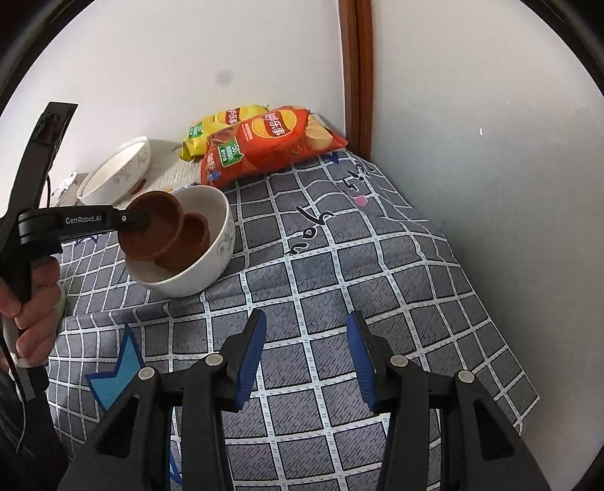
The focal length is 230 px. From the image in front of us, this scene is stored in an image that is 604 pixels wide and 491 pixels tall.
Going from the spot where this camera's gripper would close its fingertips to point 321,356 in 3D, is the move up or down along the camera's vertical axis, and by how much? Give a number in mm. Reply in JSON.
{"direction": "down", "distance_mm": 42}

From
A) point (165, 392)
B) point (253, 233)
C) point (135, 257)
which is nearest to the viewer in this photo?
point (165, 392)

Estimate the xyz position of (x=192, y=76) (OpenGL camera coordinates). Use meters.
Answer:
(-0.237, 0.373, -0.326)

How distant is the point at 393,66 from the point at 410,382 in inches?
17.86

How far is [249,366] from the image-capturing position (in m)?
0.08

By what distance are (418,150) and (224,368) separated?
16.01 inches

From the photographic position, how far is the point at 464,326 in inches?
7.25

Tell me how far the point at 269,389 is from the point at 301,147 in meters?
0.28

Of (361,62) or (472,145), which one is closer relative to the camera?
(472,145)

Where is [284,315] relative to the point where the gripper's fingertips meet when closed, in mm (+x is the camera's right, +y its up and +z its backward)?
(-20, -13, -65)

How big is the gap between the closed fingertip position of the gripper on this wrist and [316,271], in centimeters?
8.6

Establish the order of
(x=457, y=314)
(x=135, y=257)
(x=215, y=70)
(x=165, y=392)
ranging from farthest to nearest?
(x=215, y=70) > (x=457, y=314) > (x=135, y=257) > (x=165, y=392)

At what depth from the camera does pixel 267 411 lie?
0.489 feet

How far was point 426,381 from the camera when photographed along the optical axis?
62 millimetres

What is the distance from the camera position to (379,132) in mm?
438

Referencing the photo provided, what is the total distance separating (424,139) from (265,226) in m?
0.29

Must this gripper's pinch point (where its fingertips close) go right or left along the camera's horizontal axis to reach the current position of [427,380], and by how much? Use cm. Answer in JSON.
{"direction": "right", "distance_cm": 4.0}

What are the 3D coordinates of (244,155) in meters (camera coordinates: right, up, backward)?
(-0.080, 0.130, -0.270)

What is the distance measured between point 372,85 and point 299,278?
439mm

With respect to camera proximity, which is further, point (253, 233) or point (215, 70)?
point (215, 70)

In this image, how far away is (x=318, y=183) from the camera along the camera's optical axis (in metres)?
0.28

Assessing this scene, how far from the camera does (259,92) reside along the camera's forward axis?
1.319 ft

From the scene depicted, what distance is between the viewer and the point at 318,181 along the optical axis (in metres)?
0.29

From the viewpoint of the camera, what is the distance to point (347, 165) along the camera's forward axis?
0.30m

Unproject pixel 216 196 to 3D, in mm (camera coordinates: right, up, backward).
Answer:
(-93, 62, -219)

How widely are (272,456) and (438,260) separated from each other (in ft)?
0.80

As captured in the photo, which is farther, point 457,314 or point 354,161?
point 354,161
